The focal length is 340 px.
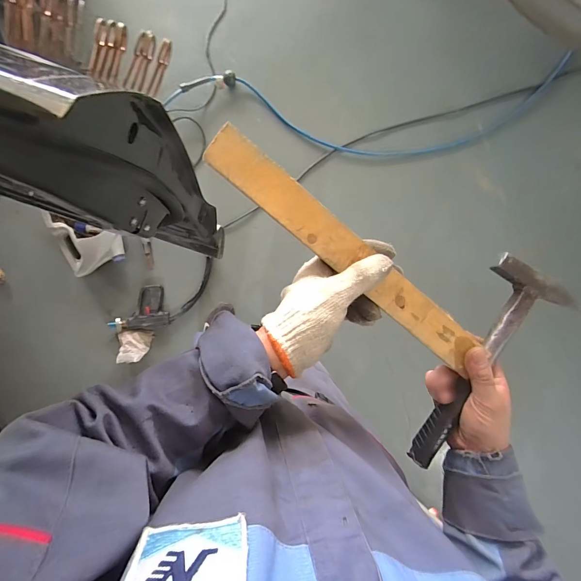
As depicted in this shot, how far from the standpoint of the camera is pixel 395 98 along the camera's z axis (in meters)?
1.568

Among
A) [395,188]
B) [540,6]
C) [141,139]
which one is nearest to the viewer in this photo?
[141,139]

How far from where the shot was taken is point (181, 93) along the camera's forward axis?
1476 millimetres

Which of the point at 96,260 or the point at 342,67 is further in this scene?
the point at 342,67

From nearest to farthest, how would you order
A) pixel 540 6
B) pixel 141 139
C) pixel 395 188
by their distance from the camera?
1. pixel 141 139
2. pixel 540 6
3. pixel 395 188

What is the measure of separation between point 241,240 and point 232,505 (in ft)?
4.653

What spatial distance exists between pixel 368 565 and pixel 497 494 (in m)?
0.240

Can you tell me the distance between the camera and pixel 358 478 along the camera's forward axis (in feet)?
0.978

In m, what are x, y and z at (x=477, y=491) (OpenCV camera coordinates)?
(0.204, 0.219, 0.373)

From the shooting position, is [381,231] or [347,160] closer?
[347,160]

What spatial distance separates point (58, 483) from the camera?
0.751 ft

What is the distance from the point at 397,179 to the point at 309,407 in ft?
5.534

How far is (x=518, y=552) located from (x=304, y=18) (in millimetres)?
1890

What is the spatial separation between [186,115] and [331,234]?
146.2 cm

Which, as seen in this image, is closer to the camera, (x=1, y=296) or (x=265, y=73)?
(x=1, y=296)

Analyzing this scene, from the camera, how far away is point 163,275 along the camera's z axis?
148.8cm

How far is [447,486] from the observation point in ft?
1.382

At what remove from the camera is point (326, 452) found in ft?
1.013

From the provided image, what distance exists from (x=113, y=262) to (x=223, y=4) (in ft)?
4.018

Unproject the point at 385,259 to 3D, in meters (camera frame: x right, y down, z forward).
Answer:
(0.090, -0.029, 0.325)

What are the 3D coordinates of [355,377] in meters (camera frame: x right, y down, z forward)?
(0.314, 0.416, 1.648)

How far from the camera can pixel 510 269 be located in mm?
402

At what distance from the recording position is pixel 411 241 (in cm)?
195.9
